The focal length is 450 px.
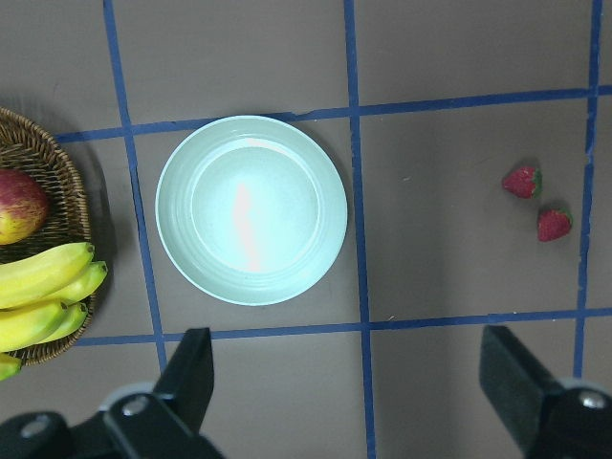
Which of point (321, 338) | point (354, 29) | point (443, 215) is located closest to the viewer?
point (354, 29)

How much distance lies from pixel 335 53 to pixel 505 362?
38.5 cm

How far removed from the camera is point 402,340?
1.663 feet

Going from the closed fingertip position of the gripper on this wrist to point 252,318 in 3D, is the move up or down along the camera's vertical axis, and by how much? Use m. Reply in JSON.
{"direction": "down", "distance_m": 0.064}

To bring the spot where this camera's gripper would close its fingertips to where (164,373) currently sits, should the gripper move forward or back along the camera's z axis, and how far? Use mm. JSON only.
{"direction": "back", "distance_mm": 44}

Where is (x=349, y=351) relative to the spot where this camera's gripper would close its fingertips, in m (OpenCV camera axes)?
(0.030, 0.102, 0.353)

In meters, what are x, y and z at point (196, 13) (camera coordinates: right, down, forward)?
(-0.116, -0.212, 0.443)

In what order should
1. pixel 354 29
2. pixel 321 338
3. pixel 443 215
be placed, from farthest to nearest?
pixel 321 338 > pixel 443 215 > pixel 354 29

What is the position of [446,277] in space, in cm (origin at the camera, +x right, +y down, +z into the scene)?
(14.5, 5.4, 48.9)

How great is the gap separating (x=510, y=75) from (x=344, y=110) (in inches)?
6.57

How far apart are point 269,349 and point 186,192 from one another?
0.200 m

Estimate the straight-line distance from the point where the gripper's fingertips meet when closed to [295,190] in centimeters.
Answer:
32.0

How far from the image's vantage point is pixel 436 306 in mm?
496

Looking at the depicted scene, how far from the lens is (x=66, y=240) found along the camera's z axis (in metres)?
0.487

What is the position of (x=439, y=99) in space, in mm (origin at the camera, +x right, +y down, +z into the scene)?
(127, -129, 451)

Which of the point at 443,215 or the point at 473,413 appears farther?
the point at 473,413

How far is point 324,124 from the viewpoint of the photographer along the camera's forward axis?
1.510ft

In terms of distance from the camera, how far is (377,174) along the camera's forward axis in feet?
1.538

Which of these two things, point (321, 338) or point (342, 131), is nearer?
point (342, 131)

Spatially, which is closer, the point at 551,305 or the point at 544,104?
the point at 544,104

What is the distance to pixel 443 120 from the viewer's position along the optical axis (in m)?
0.455

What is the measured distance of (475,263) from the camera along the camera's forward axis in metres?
0.485

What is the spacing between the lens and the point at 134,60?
17.88 inches

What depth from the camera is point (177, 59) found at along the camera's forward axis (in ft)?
1.484

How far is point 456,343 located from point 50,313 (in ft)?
1.383

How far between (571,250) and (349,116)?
0.908 ft

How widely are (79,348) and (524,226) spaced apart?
0.520 m
